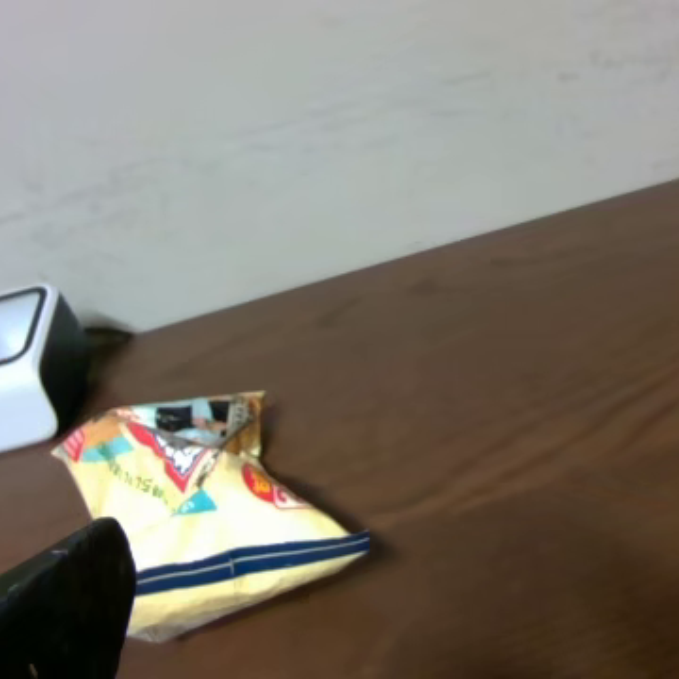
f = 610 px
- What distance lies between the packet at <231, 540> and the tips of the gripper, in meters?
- approx. 0.203 meters
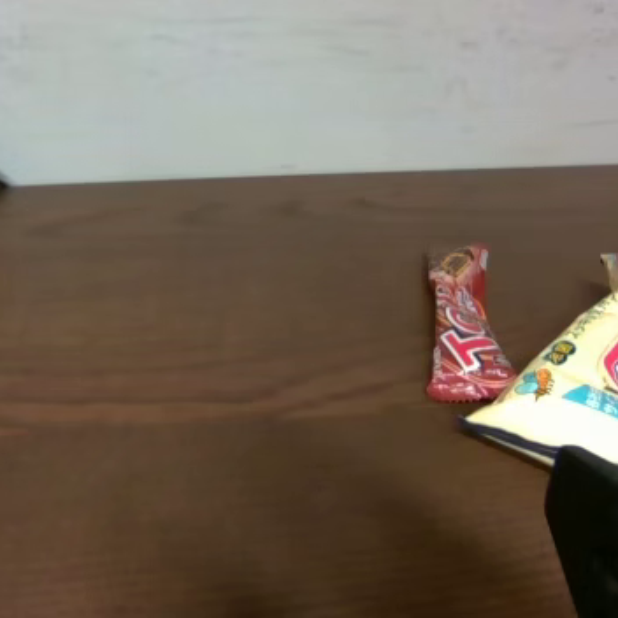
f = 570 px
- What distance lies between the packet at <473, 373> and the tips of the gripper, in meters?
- approx. 0.269 meters
